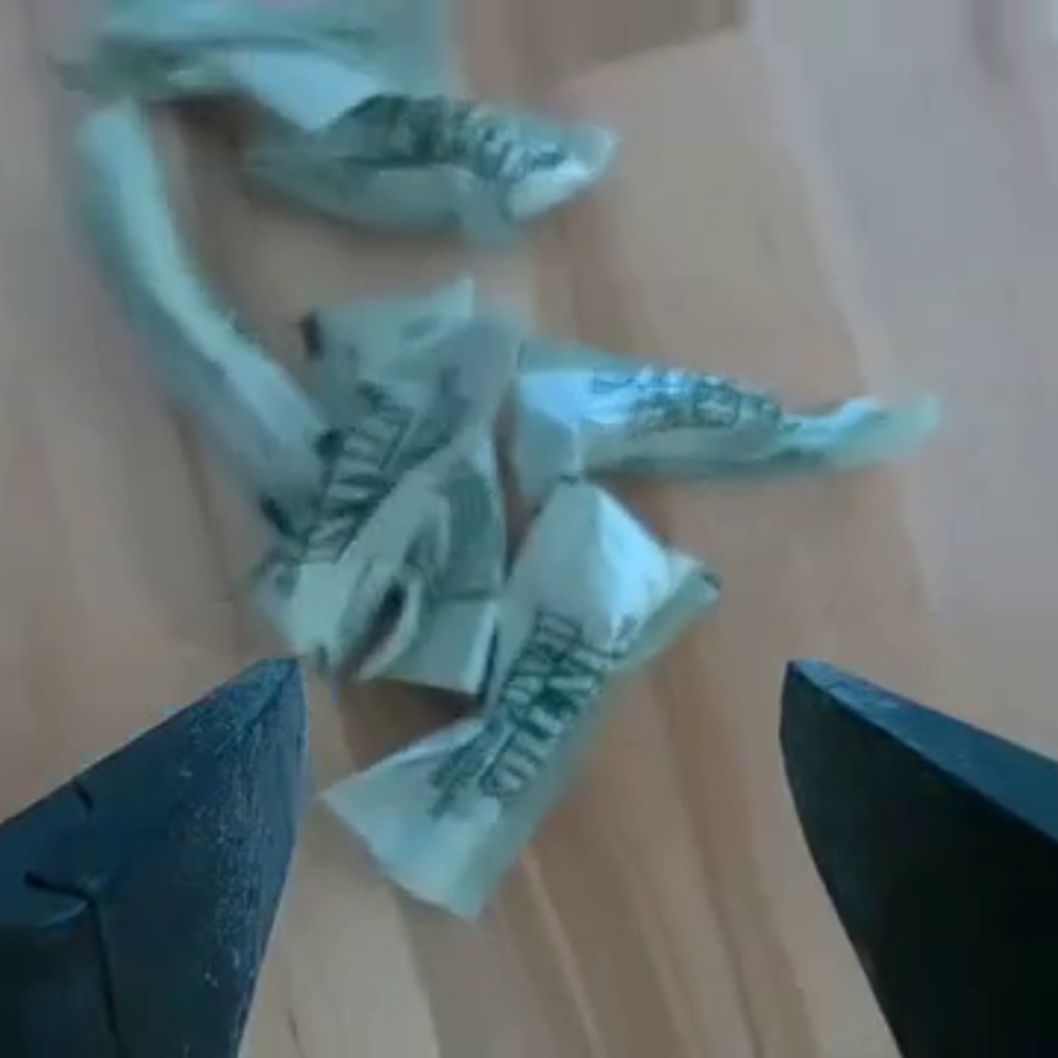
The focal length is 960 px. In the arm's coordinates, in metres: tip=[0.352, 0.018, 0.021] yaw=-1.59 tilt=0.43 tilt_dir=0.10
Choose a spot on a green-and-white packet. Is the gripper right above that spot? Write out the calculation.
Green-and-white packet: pixel (445, 806)
Spot straight below the gripper: (543, 678)
Offset right in the picture: about -0.014 m
Offset up in the picture: about -0.017 m
Picture right, in the arm's axes = (cos(yaw), sin(yaw)) = (cos(-1.59), sin(-1.59)) = (-0.019, -1.000)
Picture up, in the arm's axes = (-sin(yaw), cos(yaw)) = (1.000, -0.019)
Move = offset right * picture right + offset up * picture up = -0.014 * (-0.019, -1.000) + (-0.017) * (1.000, -0.019) = (-0.017, 0.014) m
Target = tip + move = (0.352, 0.018) + (-0.017, 0.014) = (0.335, 0.032) m
Distance to move = sqrt((-0.017)^2 + 0.014^2) = 0.022 m
Lined up (within 0.02 m)? 0.022 >= 0.02, so no
